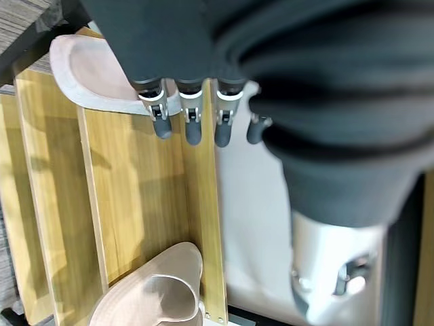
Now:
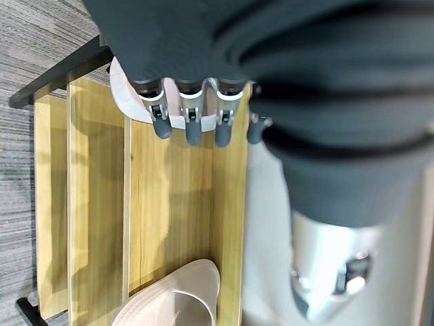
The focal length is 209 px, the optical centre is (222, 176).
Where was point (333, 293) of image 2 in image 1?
on the gripper
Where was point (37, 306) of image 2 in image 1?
[23, 314]
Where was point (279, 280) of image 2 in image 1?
[258, 252]
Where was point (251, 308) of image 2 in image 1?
[234, 280]
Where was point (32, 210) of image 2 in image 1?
[1, 219]
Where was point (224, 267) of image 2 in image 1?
[204, 247]
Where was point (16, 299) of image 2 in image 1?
[0, 310]
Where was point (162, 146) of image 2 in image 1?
[124, 134]
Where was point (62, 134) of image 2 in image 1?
[17, 134]
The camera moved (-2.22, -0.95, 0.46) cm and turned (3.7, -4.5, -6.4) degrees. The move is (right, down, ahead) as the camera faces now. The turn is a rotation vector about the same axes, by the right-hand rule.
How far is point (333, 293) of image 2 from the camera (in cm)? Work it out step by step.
In image 1: it moves with the camera, so can't triangulate
Depth by eye ≈ 6.4 cm
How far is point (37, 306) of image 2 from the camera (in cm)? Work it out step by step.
In image 1: (23, 314)
Lens distortion: small
Corrected for the turn = (23, 314) rotated by (-3.7, 4.5, 6.4) degrees = (31, 301)
Parallax in x = 31 − 37 = -6 px, too small to triangulate
Depth by eye ≈ 48.3 cm
